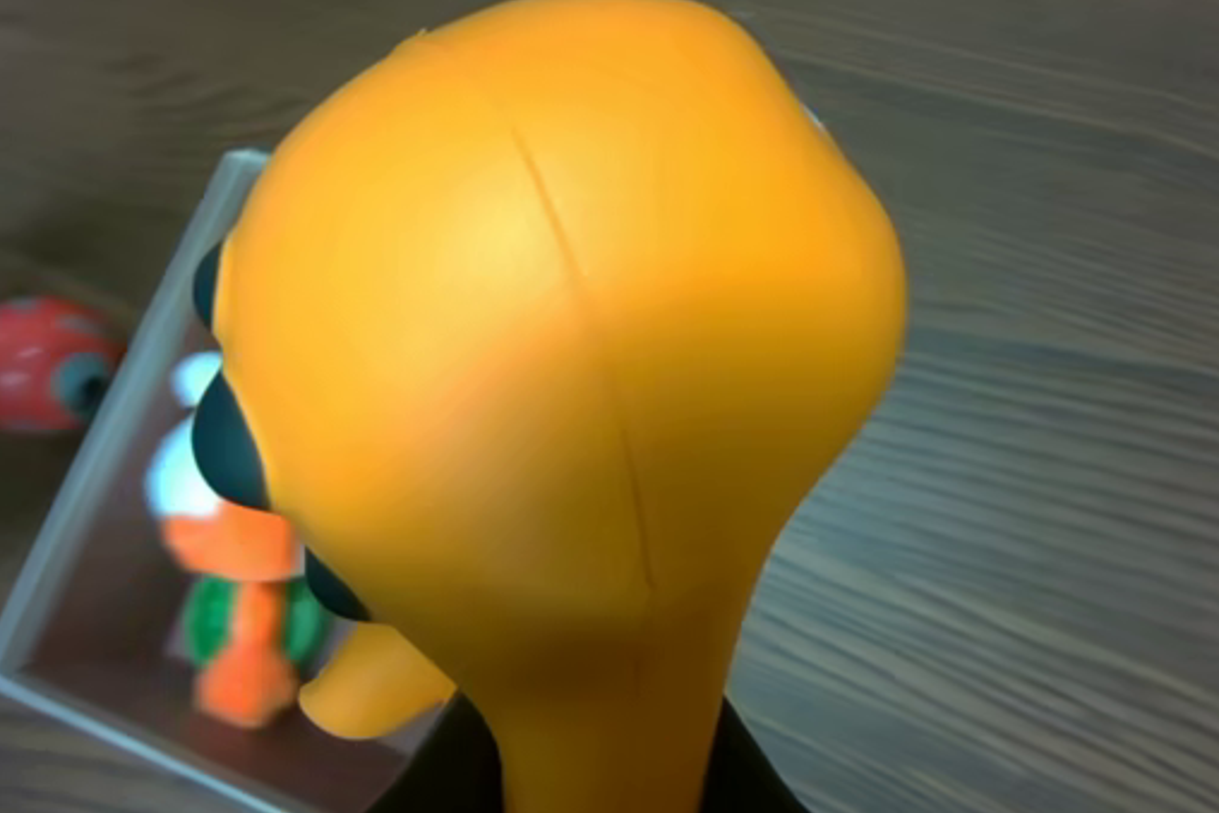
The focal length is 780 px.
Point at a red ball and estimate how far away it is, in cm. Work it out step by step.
Location: (41, 351)
Edge pixels: (40, 298), (40, 430)
Size in the image = 430 - 298 = 132 px
Actual size ≈ 5.6 cm
Depth = focal length * actual size / size in the image = 780 * 5.6 / 132 = 33.1 cm
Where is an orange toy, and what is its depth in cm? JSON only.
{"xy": [553, 276], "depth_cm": 5.9}
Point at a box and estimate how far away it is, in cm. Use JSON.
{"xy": [77, 660], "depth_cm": 27.4}
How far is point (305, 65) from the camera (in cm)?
39.4
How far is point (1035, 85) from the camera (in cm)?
35.1
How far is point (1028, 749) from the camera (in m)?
0.287
